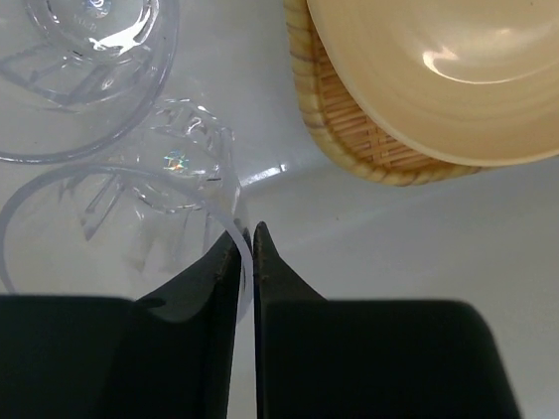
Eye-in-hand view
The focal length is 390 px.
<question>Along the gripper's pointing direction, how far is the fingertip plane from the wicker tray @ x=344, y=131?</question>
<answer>~0.057m</answer>
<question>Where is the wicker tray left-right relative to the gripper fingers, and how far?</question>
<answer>right by 0.045m</answer>
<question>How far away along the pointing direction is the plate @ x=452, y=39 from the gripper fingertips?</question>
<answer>~0.074m</answer>
